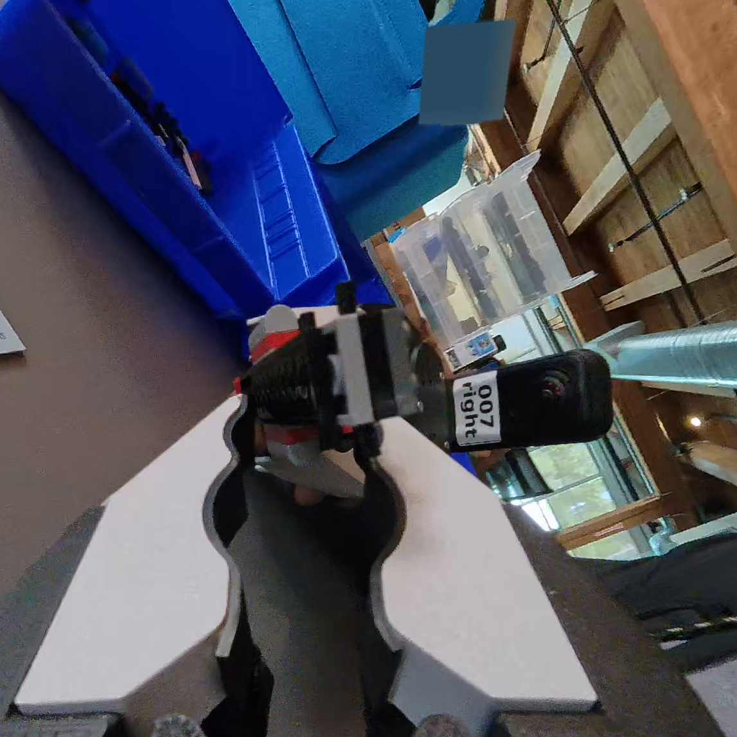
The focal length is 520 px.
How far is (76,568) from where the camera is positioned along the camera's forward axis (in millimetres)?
72

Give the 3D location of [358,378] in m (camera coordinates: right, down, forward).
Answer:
(-0.002, 0.003, 0.087)

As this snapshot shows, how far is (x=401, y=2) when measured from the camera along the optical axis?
0.605 m

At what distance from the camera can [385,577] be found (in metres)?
0.076

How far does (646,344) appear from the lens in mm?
5151

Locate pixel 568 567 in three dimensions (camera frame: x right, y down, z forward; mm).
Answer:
(31, 32, 82)

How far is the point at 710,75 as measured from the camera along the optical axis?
11.872 feet

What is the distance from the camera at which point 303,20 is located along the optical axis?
0.614 meters

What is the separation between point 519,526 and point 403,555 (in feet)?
0.074

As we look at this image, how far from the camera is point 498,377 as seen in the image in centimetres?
29.1

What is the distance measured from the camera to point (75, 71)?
0.870ft

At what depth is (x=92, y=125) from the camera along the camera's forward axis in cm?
27.9

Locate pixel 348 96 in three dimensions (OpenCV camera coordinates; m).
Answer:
(-0.028, -0.279, 0.612)
